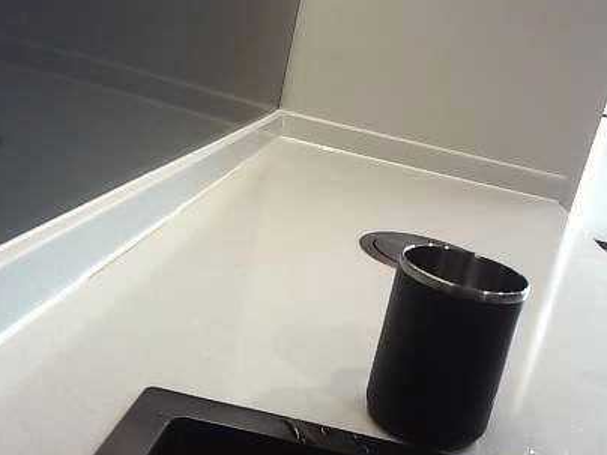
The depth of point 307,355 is 52 centimeters.
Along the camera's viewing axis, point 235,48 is 93 centimeters out.
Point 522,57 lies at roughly 126 centimeters from the camera.
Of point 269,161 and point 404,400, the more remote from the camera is point 269,161.
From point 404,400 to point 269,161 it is 79 centimeters.
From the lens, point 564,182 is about 131 centimeters away.
